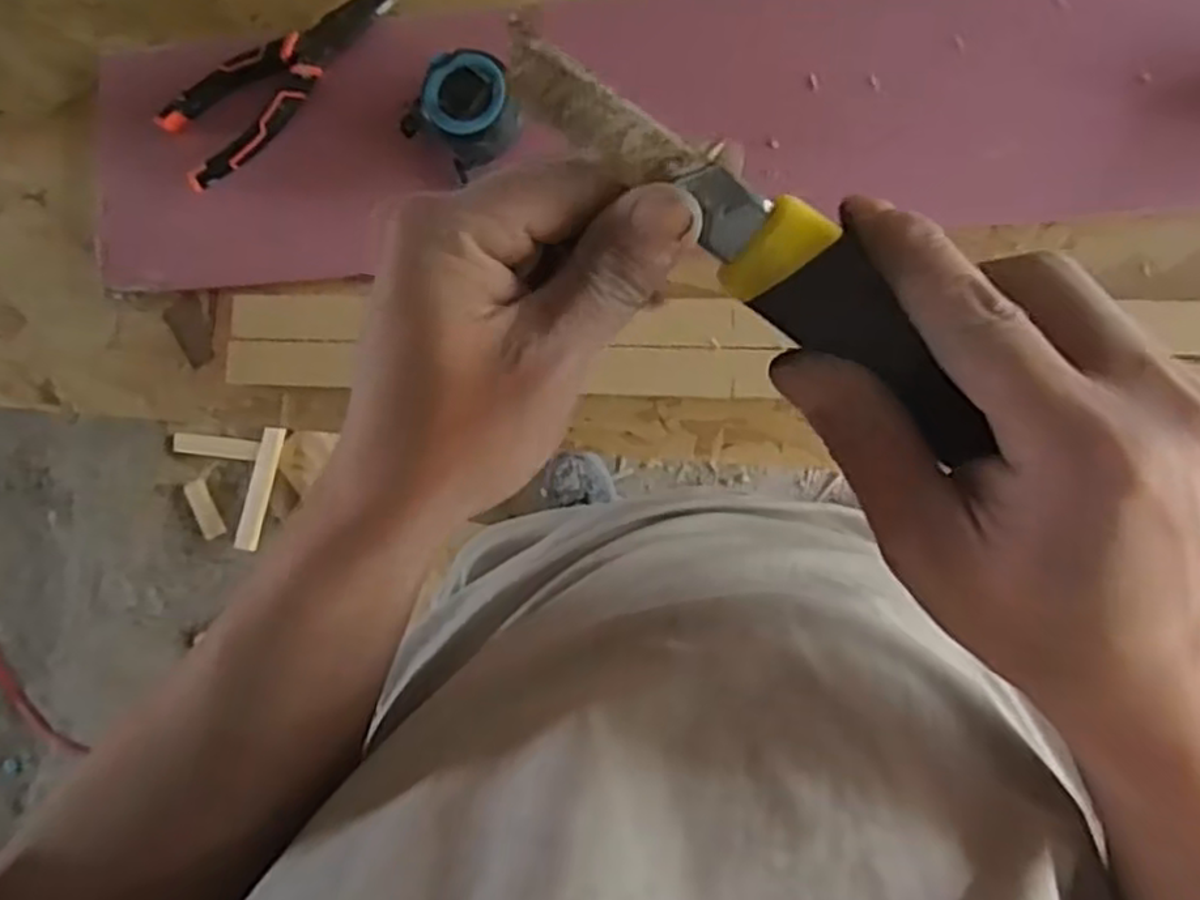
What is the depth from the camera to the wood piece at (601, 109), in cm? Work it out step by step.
Edge pixels: (510, 27), (711, 165)
Physical size parallel to the image plane: about 6.0 cm
Size in pixels = sqrt((711 - 510)^2 + (165 - 27)^2) = 244 px
Focal length: about 860 px
Depth = focal length * physical size / size in pixels = 860 * 6.0 / 244 = 21.1 cm
